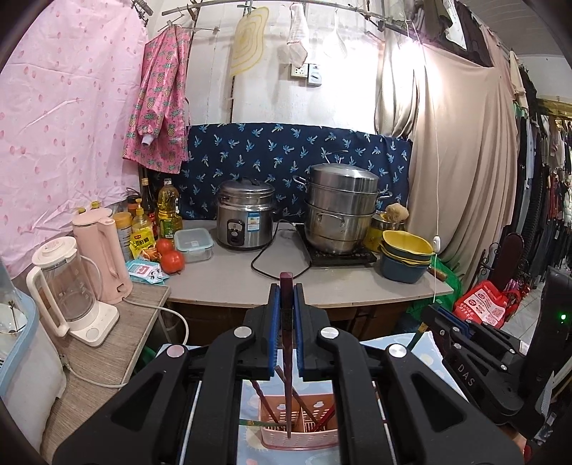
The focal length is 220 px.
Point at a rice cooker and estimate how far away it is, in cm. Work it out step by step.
Pixel: (247, 222)
Edge pixels: (217, 213), (272, 215)
Apparent size = √((272 - 217)² + (215 - 213)²) = 55 px
Physical size ≈ 22.3 cm
Distance from the camera = focal length · physical size / apparent size = 220 · 22.3 / 55 = 89.2 cm
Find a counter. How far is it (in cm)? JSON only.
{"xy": [340, 283], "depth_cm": 74.3}
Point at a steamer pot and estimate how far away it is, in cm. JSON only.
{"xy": [341, 207], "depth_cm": 75.5}
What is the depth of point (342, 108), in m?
1.062
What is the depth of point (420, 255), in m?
0.676
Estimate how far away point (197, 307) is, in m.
0.733
